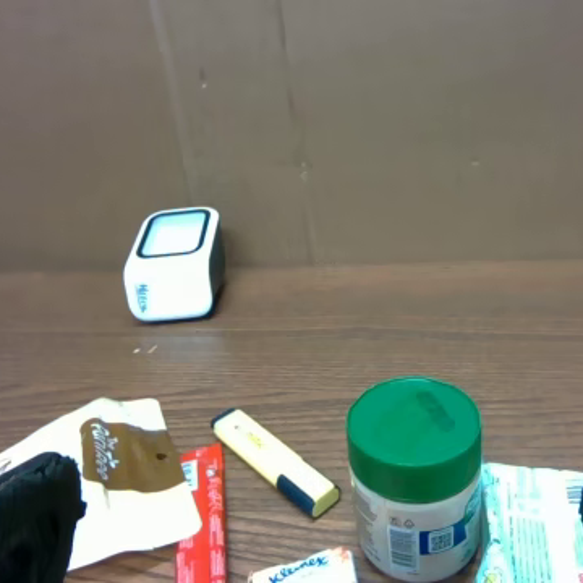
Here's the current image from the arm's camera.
lateral correction for the jar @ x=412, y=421	Right.
remaining stroke from the fingertips to the jar	13.1 cm.
fingertips → the brown-and-cream snack packet @ x=114, y=436	30.5 cm.
